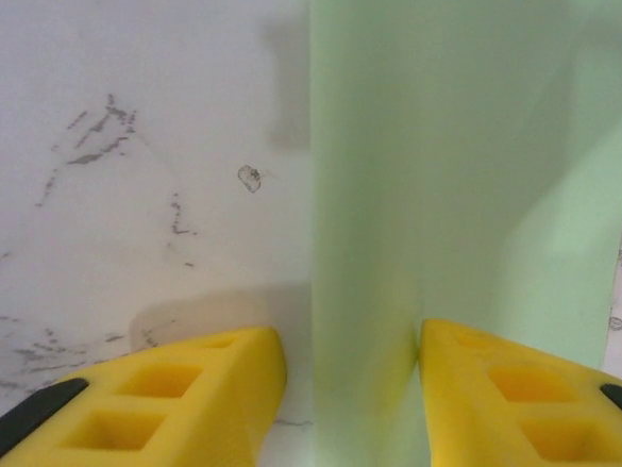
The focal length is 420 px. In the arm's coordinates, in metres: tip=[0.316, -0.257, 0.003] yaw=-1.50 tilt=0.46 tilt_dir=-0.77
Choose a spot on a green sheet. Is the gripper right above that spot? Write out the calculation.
Green sheet: pixel (478, 83)
Where the gripper would land: (343, 339)
Offset right in the image ≈ 0.030 m
Offset up in the image ≈ 0.057 m
Image right, in the arm's axes = (cos(yaw), sin(yaw)) = (cos(-1.50), sin(-1.50)) = (0.071, -0.997)
Image up, in the arm's axes = (-sin(yaw), cos(yaw)) = (0.997, 0.071)
Move = offset right × image right + offset up × image up = 0.030 × (0.071, -0.997) + 0.057 × (0.997, 0.071) = (0.059, -0.026) m
New position = tip + move = (0.316, -0.257) + (0.059, -0.026) = (0.375, -0.283) m
Length of the move = √(0.059² + (-0.026)²) = 0.064 m
Lined up (within 0.02 m)? 0.064 ≥ 0.02, so no
